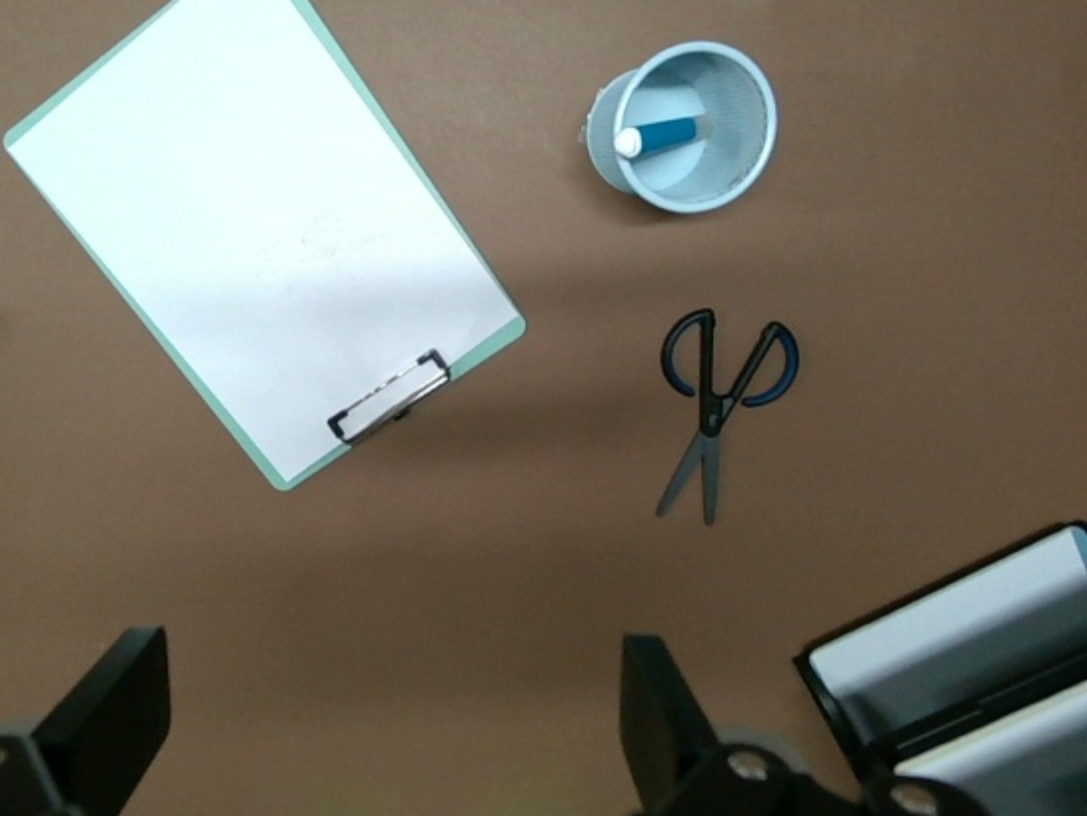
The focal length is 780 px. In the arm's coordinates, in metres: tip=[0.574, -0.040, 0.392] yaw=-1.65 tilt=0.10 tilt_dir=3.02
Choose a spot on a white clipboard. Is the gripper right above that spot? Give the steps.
White clipboard: at (222, 163)
Where the gripper would land: (434, 335)
Gap right in the picture ~ -0.140 m
Gap up in the picture ~ 0.119 m
Picture right, in the arm's axes = (cos(yaw), sin(yaw)) = (cos(-1.65), sin(-1.65)) = (-0.079, -0.997)
Picture up, in the arm's axes = (-sin(yaw), cos(yaw)) = (0.997, -0.079)
Move = gap right * picture right + gap up * picture up = -0.140 * (-0.079, -0.997) + 0.119 * (0.997, -0.079) = (0.130, 0.130) m
Target = tip + move = (0.574, -0.040) + (0.130, 0.130) = (0.704, 0.090) m
Length of the move = sqrt(0.130**2 + 0.130**2) = 0.184 m
Lined up (within 0.02 m)? 0.184 >= 0.02, so no
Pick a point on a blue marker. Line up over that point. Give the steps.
Blue marker: at (658, 137)
Where the gripper would land: (434, 335)
Gap right in the picture ~ 0.128 m
Gap up in the picture ~ 0.127 m
Picture right, in the arm's axes = (cos(yaw), sin(yaw)) = (cos(-1.65), sin(-1.65)) = (-0.079, -0.997)
Picture up, in the arm's axes = (-sin(yaw), cos(yaw)) = (0.997, -0.079)
Move = gap right * picture right + gap up * picture up = 0.128 * (-0.079, -0.997) + 0.127 * (0.997, -0.079) = (0.117, -0.138) m
Target = tip + move = (0.574, -0.040) + (0.117, -0.138) = (0.691, -0.178) m
Length of the move = sqrt(0.117**2 + (-0.138)**2) = 0.181 m
Lined up before the move (within 0.02 m)? 0.181 >= 0.02, so no
